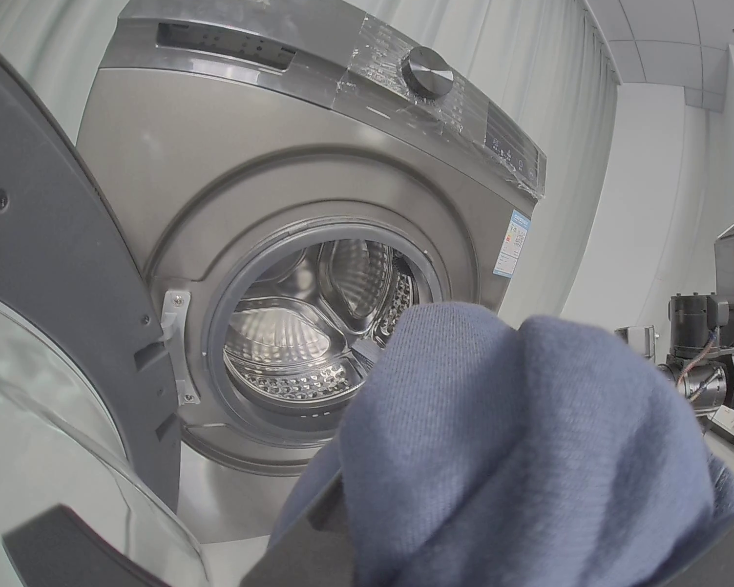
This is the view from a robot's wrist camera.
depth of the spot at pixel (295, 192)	23 cm.
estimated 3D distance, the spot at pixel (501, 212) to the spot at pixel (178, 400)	49 cm.
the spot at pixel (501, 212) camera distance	34 cm.
